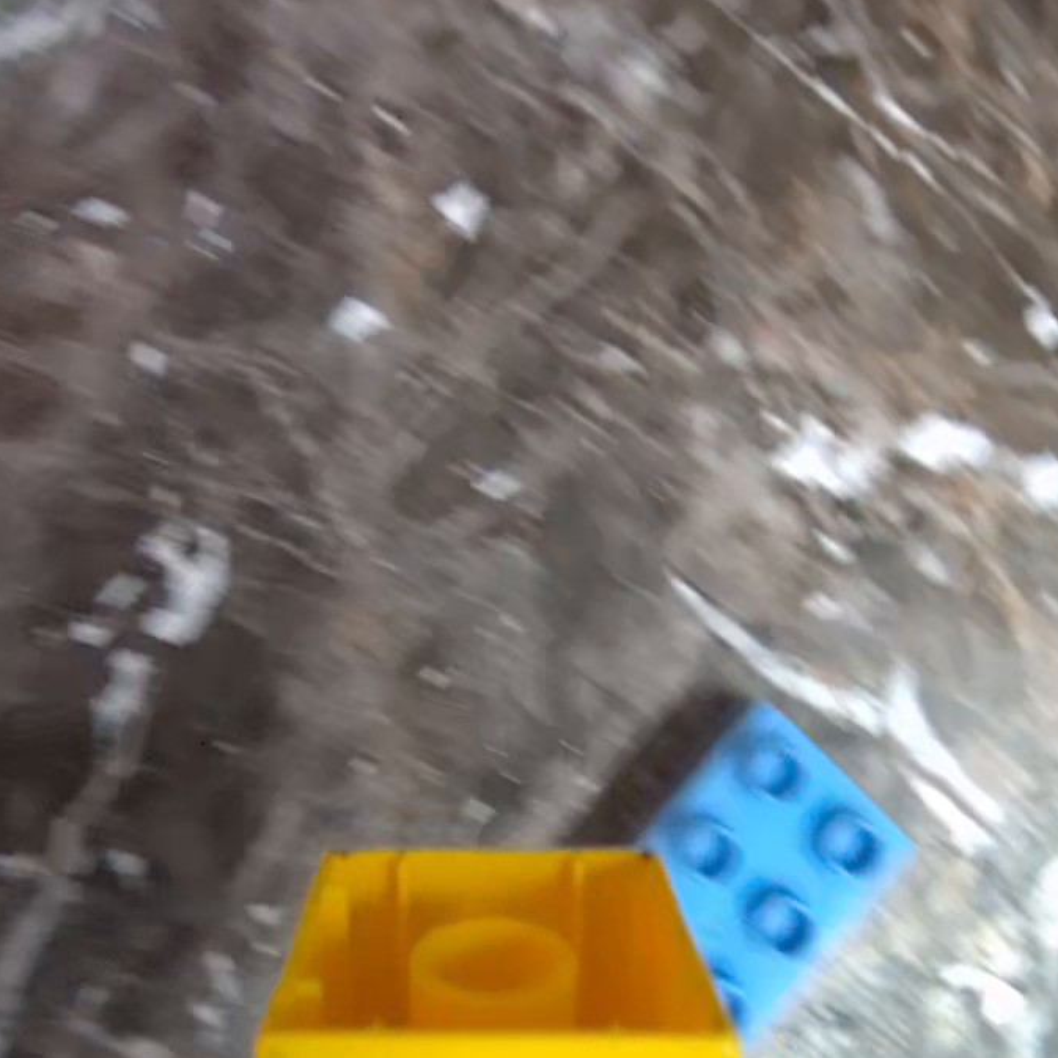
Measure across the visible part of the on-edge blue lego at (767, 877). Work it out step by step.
True span ≈ 3.4 cm
Edge pixels: (674, 797), (839, 940)
Span in the image = √((839 - 674)² + (940 - 797)²) = 218 px
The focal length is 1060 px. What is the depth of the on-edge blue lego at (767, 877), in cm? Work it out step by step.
Depth = focal length × true span / span in the image = 1060 × 3.4 / 218 = 16.5 cm
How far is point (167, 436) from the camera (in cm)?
20.2
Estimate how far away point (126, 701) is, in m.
0.198
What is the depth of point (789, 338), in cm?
20.0
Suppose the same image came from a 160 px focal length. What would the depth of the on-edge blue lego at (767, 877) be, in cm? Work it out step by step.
Depth = focal length × true span / span in the image = 160 × 3.4 / 218 = 2.5 cm
